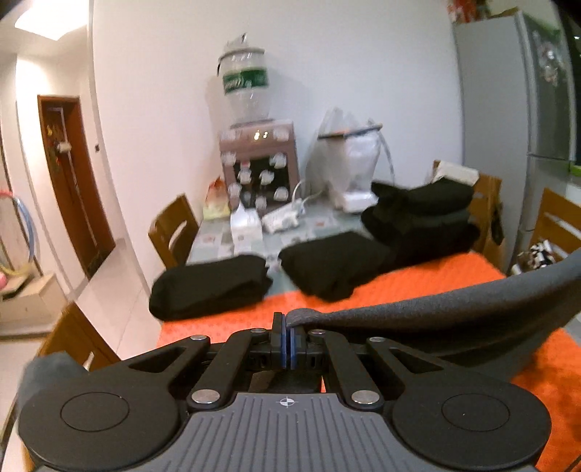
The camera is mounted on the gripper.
- Tell me the distance between the point at (251, 309) and the orange mat at (418, 287). Measure in centimetres. Answer in a sentence.
- The direct distance between the point at (251, 309) and the orange mat at (418, 287) works out to 37.0 cm.
- Please estimate how far the point at (237, 382) lies from the point at (261, 116). Measure in centimetres. Answer in a sentence.
- The straight-line distance between the point at (237, 382) and the point at (261, 116) is 109.7 cm.
- What's the distance to the orange mat at (418, 287) from the camera position in centimetres? Answer in a sentence.
- From the look of it, the orange mat at (418, 287) is 56.1 cm from the camera.
- For this image, is the camera closer to the point at (356, 105) or not, when compared with the point at (237, 382)?
- no
- Depth-wise, which is further back, the point at (251, 309) or the point at (131, 341)? Answer in a sentence.
- Of the pair the point at (251, 309) and the point at (131, 341), the one farther out is the point at (131, 341).
- Of the two, the point at (202, 166) and the point at (261, 116), which one is farther back? Answer in a sentence.
- Seen from the camera, of the point at (202, 166) and the point at (261, 116) the further one is the point at (202, 166).
